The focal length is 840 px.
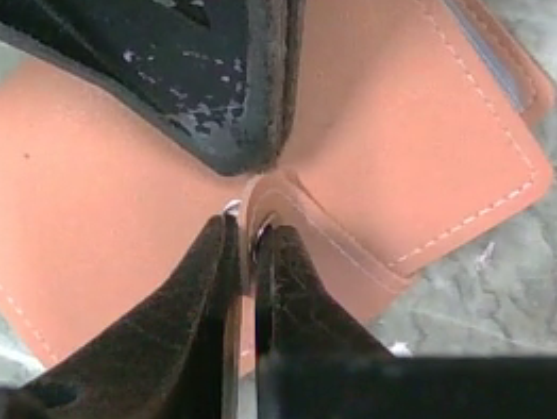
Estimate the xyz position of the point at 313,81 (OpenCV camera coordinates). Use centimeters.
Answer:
(0.6, -2.3, 14.6)

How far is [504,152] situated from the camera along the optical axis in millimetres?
144

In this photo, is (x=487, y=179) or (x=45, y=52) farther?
(x=487, y=179)

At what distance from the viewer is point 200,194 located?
15.7 centimetres

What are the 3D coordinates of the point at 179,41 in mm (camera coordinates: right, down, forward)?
(-14, -25, 121)

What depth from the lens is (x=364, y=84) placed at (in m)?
0.144

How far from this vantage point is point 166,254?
161 millimetres

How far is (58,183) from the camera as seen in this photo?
161 millimetres

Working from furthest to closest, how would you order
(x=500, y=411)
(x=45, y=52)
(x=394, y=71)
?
(x=394, y=71)
(x=45, y=52)
(x=500, y=411)

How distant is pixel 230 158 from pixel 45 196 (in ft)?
0.141

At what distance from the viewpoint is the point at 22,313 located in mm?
168

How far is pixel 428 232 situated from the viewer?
0.495 ft

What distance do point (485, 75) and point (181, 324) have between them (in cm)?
7.3

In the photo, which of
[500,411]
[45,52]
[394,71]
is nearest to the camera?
[500,411]

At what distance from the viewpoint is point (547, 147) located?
0.532 feet

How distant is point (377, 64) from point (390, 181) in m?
0.021

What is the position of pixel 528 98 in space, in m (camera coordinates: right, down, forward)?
(0.047, -0.021, 0.156)

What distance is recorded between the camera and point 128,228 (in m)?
0.160

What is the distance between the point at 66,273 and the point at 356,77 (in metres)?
0.068

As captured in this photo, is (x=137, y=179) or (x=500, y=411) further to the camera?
(x=137, y=179)

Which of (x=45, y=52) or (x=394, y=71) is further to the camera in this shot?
(x=394, y=71)

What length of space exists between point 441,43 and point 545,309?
0.063 m

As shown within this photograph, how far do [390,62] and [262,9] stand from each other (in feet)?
0.136
